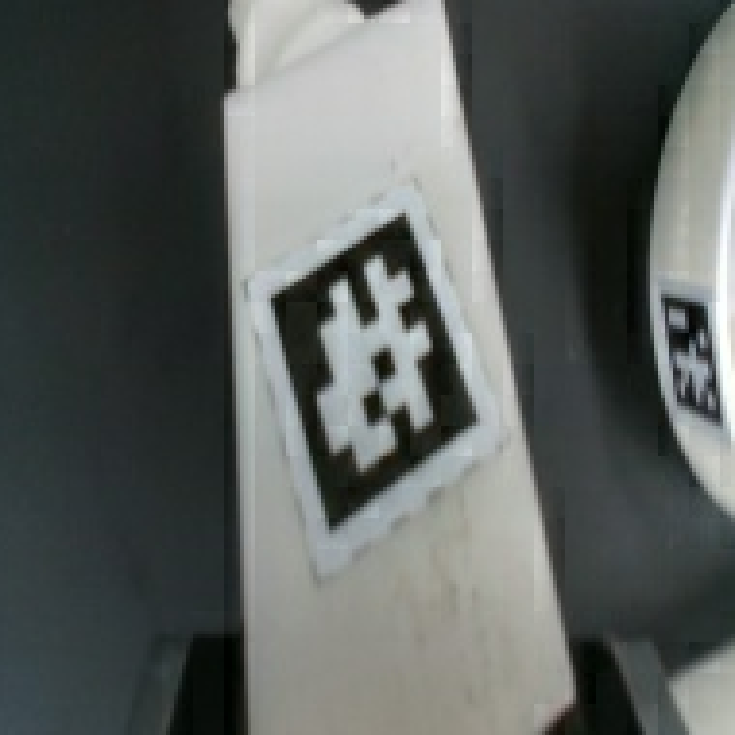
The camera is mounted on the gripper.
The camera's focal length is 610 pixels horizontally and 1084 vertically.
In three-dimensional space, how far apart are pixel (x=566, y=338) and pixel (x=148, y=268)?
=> 12.2 centimetres
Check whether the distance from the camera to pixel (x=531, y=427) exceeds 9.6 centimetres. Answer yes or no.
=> yes
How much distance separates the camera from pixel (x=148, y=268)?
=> 16.8 centimetres
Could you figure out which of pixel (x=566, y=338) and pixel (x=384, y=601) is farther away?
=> pixel (x=566, y=338)
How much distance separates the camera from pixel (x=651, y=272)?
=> 18.2 centimetres
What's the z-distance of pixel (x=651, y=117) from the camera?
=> 18.4 centimetres
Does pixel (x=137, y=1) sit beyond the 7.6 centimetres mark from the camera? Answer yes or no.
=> yes
